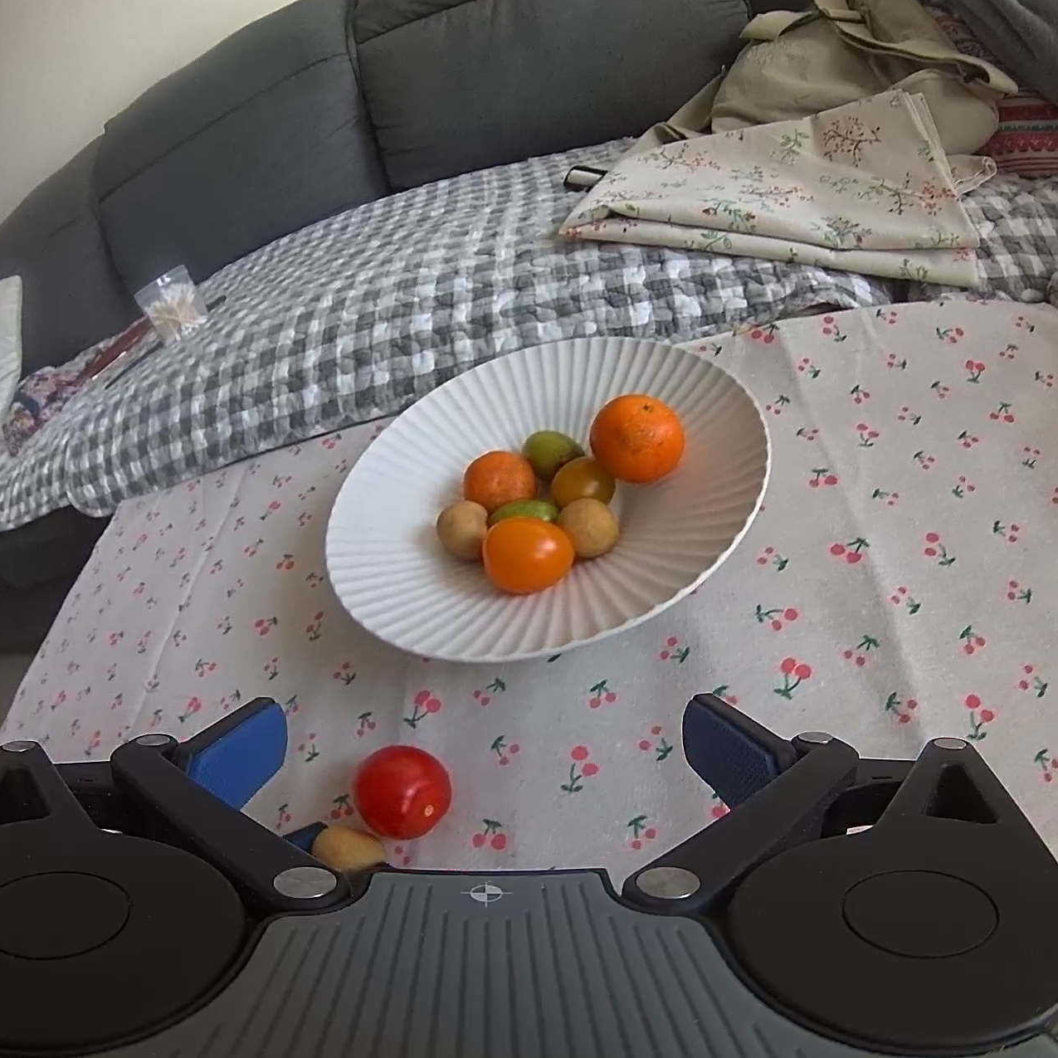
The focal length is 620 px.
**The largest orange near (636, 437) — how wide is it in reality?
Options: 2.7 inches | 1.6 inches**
1.6 inches

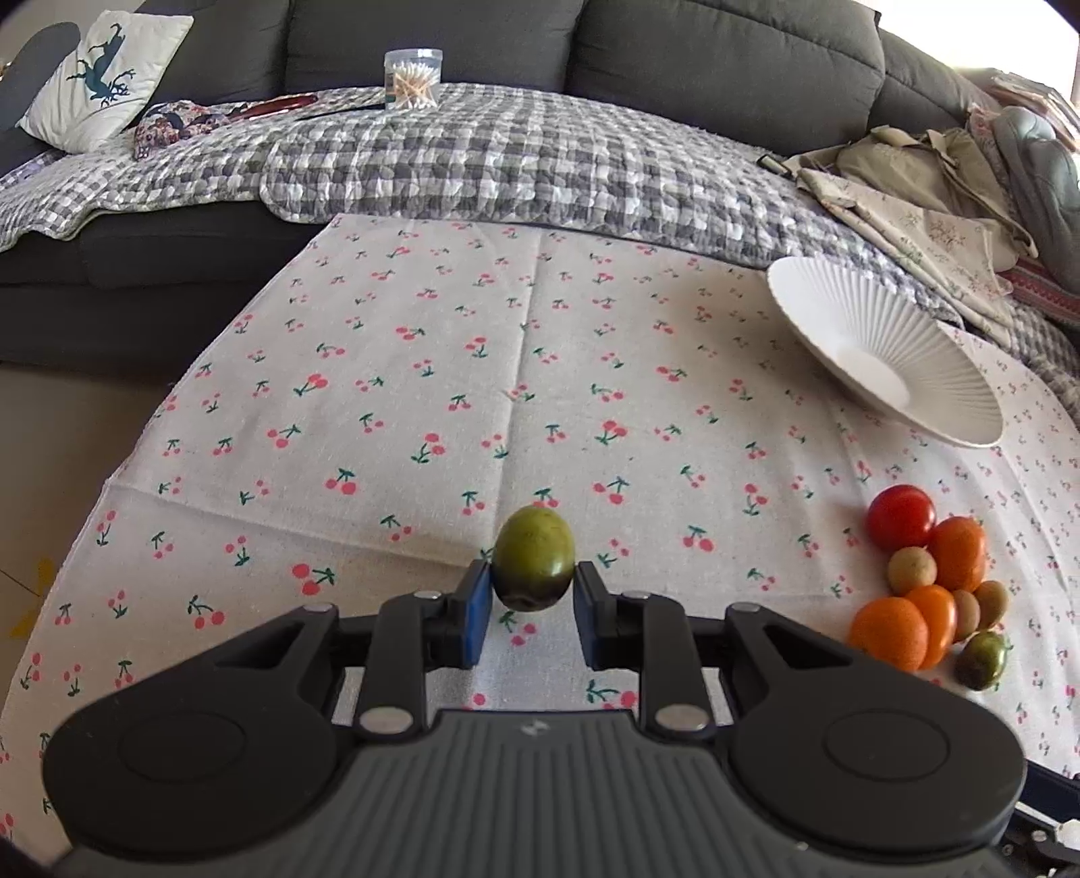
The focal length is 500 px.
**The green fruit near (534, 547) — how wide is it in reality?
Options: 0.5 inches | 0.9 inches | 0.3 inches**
0.9 inches

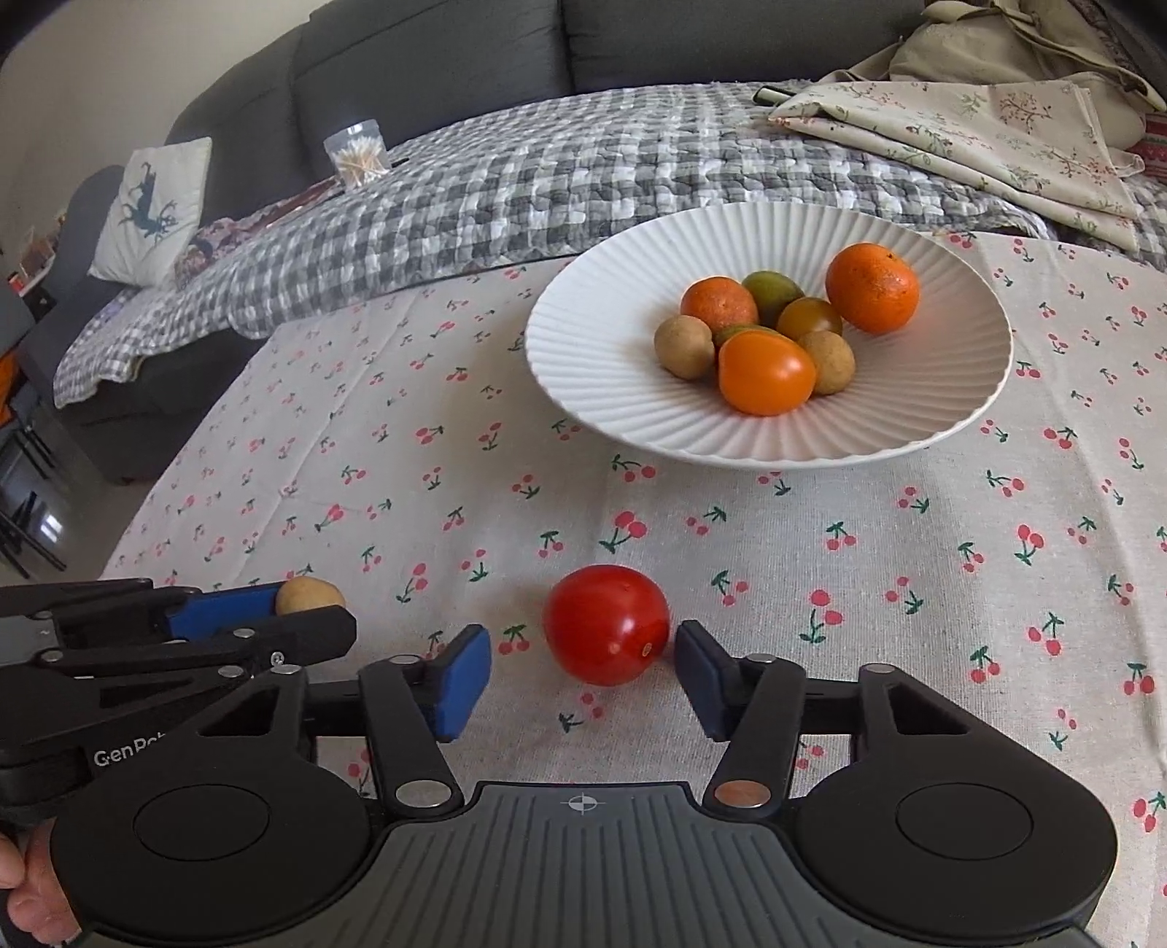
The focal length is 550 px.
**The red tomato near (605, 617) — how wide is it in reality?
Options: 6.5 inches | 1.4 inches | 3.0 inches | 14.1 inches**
1.4 inches

